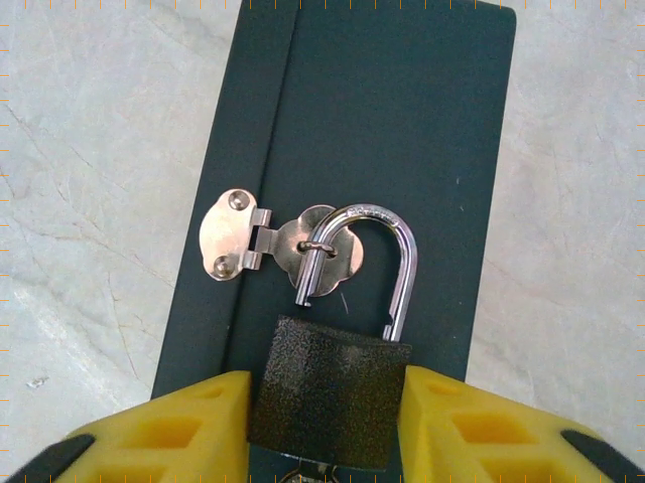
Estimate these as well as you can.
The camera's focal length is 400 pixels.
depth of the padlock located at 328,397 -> 0.082 metres
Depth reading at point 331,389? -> 0.082 metres
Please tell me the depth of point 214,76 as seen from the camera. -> 0.236 metres
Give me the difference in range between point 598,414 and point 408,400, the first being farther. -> 0.141 metres
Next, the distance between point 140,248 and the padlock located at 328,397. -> 0.177 metres
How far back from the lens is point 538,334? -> 0.225 metres
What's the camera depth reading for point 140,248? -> 0.223 metres
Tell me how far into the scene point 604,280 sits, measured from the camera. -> 0.230 metres
